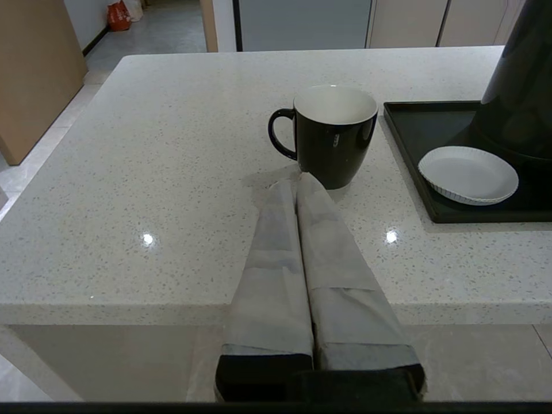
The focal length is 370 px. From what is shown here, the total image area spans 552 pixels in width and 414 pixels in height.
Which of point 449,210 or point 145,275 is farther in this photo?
point 449,210

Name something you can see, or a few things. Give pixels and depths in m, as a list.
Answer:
- mug [333, 135]: 0.391 m

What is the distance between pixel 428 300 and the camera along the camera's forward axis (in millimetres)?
346

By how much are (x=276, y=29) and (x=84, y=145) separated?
1670 millimetres

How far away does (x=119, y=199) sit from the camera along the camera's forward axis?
44.8 cm

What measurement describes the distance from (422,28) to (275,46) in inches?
29.13

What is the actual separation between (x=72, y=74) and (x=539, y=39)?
3.033m

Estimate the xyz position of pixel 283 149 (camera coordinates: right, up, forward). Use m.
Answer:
(0.010, 0.069, 0.452)

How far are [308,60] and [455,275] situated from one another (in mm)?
544

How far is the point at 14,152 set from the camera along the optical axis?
78.44 inches

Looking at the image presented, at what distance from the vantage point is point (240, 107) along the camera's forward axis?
61.9cm

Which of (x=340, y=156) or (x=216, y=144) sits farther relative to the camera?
(x=216, y=144)

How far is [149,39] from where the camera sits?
366.3 centimetres

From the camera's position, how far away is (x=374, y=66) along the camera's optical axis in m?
0.727

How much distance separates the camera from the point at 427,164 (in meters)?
0.480

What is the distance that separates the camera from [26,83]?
7.000ft

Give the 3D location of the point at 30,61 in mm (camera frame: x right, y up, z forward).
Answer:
(-1464, 873, 2186)

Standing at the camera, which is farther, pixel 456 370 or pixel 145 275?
pixel 456 370
